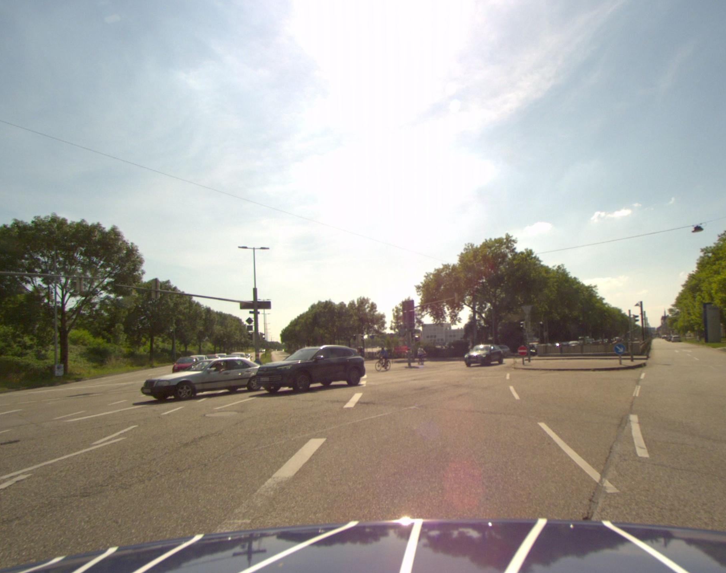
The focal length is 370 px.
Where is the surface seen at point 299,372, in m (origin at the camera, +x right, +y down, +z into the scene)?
(-2.06, 2.98, 12.77)

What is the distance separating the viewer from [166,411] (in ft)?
36.3

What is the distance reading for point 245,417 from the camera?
8.80 m

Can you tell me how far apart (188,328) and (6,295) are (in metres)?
45.3

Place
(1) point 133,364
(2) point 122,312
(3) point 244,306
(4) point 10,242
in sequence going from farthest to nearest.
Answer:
(1) point 133,364
(2) point 122,312
(4) point 10,242
(3) point 244,306

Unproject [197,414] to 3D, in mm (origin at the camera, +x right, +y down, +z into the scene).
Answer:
(-4096, 3309, 9749)

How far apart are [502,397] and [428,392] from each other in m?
2.62

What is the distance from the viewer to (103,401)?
16157 millimetres

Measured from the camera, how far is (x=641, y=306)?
154ft

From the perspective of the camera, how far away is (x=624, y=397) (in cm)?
942

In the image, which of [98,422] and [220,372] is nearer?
[98,422]

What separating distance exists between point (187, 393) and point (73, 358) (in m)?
36.8

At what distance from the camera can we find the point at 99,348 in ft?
169

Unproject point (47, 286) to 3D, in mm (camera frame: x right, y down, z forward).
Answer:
(-26951, 372, 37158)

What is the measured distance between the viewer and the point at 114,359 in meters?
45.1

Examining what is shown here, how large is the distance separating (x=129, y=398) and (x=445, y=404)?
1411 centimetres

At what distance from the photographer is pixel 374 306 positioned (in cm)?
5846

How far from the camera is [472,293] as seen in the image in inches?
1906

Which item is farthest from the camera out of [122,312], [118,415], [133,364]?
[133,364]

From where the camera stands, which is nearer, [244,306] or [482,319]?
[244,306]

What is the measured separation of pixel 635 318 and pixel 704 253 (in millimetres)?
46931

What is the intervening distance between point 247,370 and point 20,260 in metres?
26.0

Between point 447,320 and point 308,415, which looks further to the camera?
point 447,320
